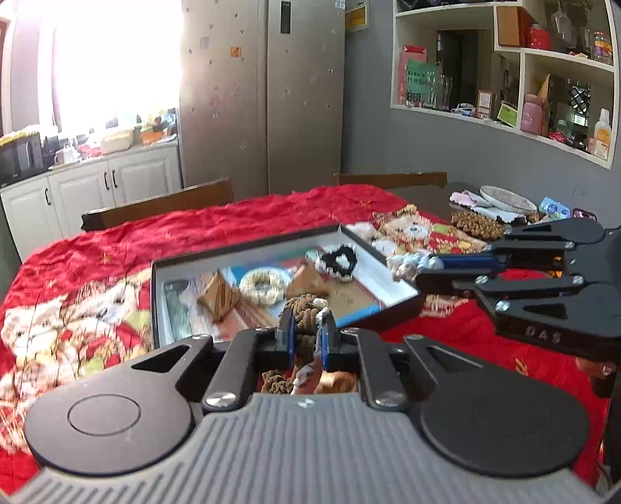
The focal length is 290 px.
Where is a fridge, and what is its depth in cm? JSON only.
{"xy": [264, 92], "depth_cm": 131.4}
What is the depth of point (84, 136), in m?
1.47
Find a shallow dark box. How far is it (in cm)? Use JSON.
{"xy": [248, 248], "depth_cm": 44.2}
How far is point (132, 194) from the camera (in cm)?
153.6
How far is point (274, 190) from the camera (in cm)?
157.1
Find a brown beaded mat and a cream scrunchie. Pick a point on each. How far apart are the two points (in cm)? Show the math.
Brown beaded mat: pixel (475, 225), depth ≈ 63.2 cm
Cream scrunchie: pixel (264, 287), depth ≈ 37.8 cm
Difference across the image ≈ 48.9 cm
Depth difference = 63.2 − 37.8 = 25.4 cm
Straight-line distance = √(difference across the image² + depth difference²) = √(48.9² + 25.4²) = 55.1 cm
